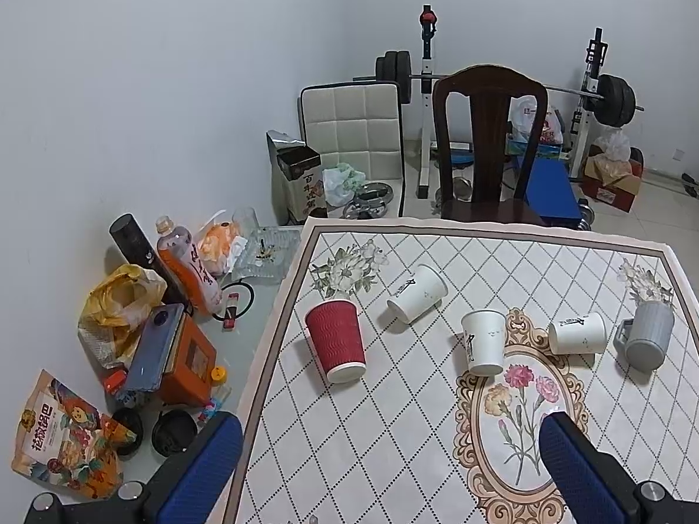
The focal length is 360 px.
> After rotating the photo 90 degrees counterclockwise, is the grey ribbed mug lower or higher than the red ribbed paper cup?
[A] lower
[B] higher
[B]
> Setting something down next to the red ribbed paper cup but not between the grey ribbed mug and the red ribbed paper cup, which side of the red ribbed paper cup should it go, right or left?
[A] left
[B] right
[A]
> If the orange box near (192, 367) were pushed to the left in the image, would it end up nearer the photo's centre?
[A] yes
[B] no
[B]
